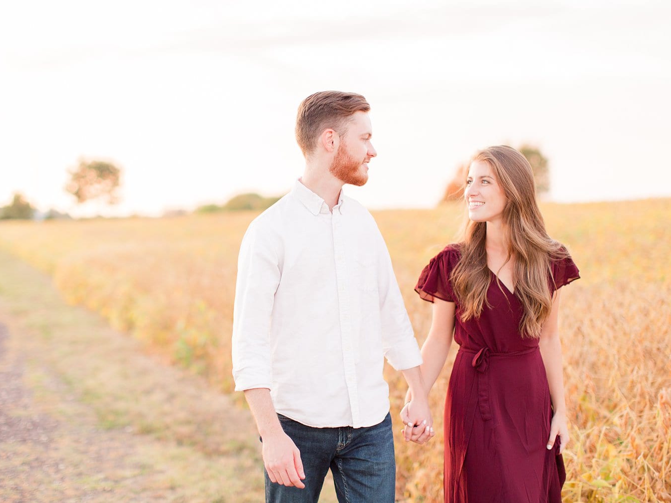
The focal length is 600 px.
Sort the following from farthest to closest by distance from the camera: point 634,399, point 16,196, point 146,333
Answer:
point 16,196 > point 146,333 > point 634,399

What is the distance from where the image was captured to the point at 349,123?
2.41m

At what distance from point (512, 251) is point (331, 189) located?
1.02 metres

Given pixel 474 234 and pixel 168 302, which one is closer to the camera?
pixel 474 234

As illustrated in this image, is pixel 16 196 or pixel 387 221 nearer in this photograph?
pixel 387 221

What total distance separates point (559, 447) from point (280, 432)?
150 cm

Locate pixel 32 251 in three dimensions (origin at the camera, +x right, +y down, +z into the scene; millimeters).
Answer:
(-12837, 20, 25027)

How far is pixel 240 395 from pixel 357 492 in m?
4.41

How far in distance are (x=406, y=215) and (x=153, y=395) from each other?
19.8 m

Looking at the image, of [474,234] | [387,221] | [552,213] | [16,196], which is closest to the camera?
[474,234]

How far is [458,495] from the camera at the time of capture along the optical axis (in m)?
2.83

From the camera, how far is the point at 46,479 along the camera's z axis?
4.87 metres

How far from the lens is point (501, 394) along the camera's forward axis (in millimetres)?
2772

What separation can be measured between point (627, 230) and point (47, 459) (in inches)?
456

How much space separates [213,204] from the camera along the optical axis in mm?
55297

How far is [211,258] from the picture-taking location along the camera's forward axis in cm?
1322

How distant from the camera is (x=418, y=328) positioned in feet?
17.9

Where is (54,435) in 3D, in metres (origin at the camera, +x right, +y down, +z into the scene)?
(-2.80, 1.83, 5.88)

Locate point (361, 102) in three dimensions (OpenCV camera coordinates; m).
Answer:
(0.11, -0.60, 2.42)

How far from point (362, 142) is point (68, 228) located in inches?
1664

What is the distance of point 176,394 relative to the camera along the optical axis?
23.2 feet

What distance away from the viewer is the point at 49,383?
7.78 metres

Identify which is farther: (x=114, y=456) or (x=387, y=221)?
(x=387, y=221)
